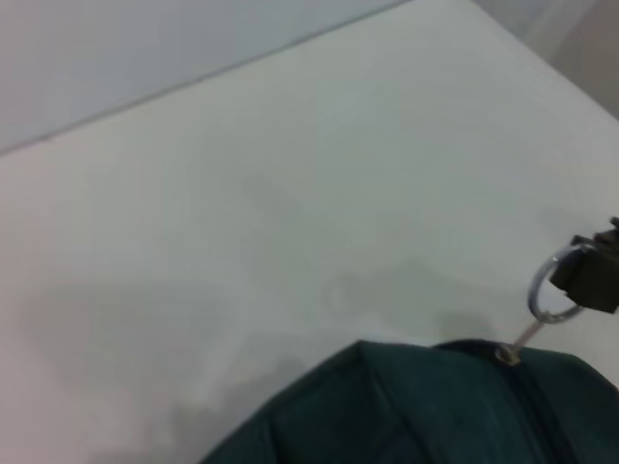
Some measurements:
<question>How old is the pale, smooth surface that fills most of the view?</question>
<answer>The photo can't show how old that surface is.</answer>
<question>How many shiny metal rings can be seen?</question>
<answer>There is one shiny metal ring.</answer>
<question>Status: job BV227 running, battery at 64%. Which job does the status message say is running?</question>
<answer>The job running is BV227.</answer>
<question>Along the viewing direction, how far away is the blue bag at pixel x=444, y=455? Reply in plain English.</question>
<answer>The blue bag at pixel x=444, y=455 has a depth from the camera of 21.9cm.</answer>
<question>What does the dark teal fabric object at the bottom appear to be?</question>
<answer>It appears to be a bag with a zipper.</answer>
